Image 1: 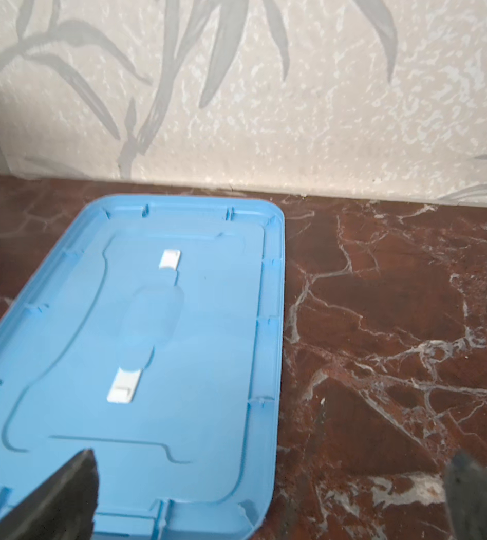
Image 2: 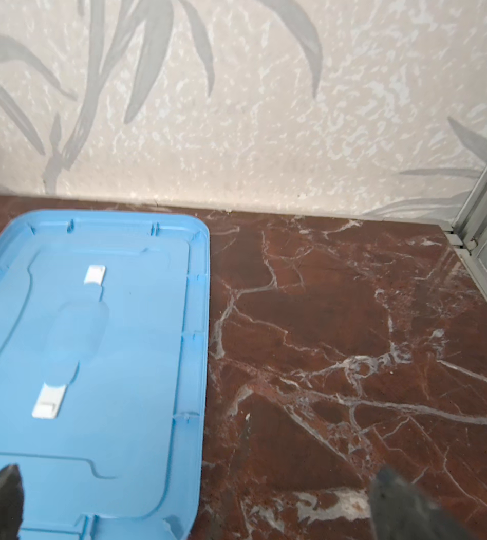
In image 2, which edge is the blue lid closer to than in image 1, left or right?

left

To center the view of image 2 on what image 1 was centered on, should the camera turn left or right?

left

